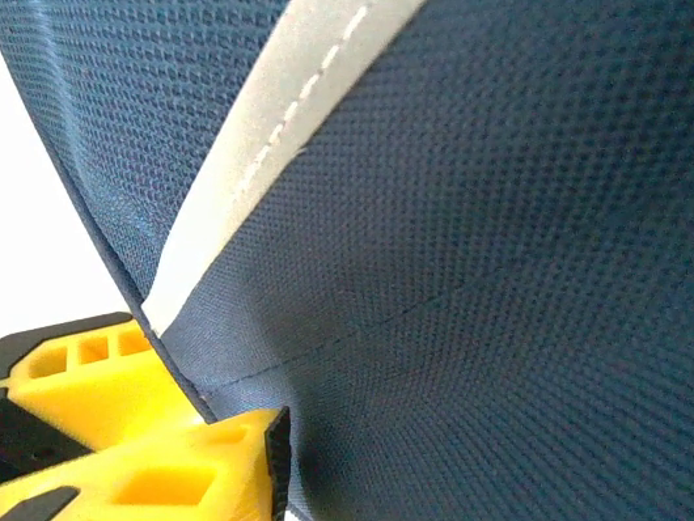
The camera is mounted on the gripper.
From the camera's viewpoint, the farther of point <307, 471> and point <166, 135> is point <307, 471>.
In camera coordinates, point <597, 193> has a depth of 0.047 meters.
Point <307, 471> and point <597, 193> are 0.073 meters apart.
